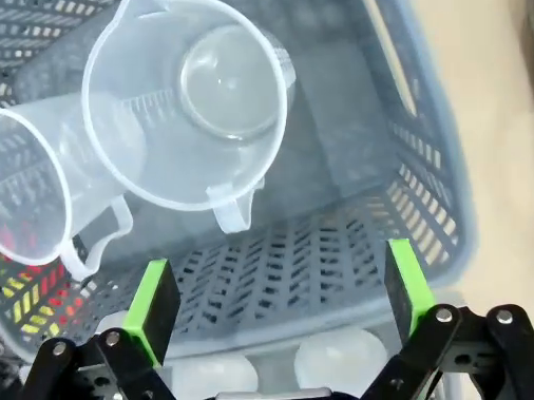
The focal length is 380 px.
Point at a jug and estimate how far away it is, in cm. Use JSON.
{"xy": [204, 80], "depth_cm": 27.2}
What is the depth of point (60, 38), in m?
0.284
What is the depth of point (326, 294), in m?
0.180
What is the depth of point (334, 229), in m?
0.239
